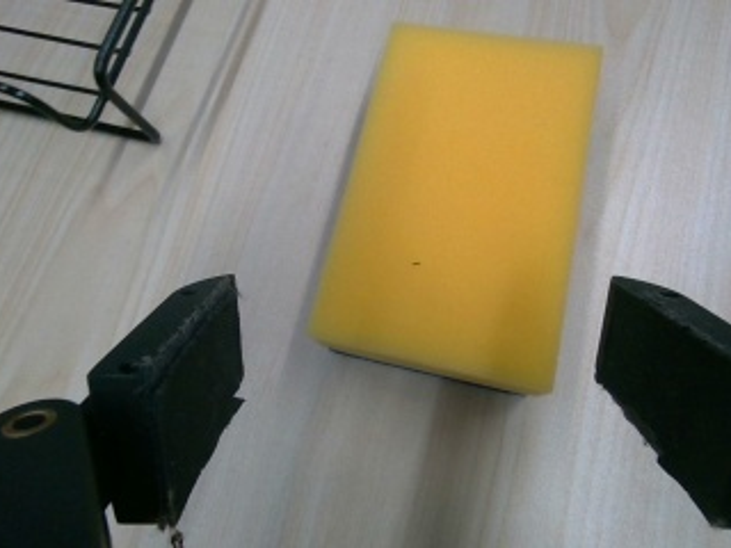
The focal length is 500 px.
Ranking the spot at pixel (60, 144) and the spot at pixel (556, 71) by distance from the camera, which comes out farther? Answer: the spot at pixel (60, 144)
Is the distance from the camera to the yellow sponge near (460, 195) smaller than the distance from the camera to the spot at pixel (133, 202)? Answer: yep
Less than 0.3 m between the lens and the spot at pixel (195, 229)? Answer: yep
Say how far the spot at pixel (195, 229) is from the yellow sponge near (460, 195). Answer: 0.105 m
Is the spot at pixel (44, 357) more remote from the camera than the spot at pixel (551, 163)? Answer: yep
How far back from the lens is the spot at pixel (551, 352)? Answer: 0.131 m
Give the 3D distance separating the spot at pixel (551, 352) and the spot at pixel (133, 202). Answer: 0.165 m
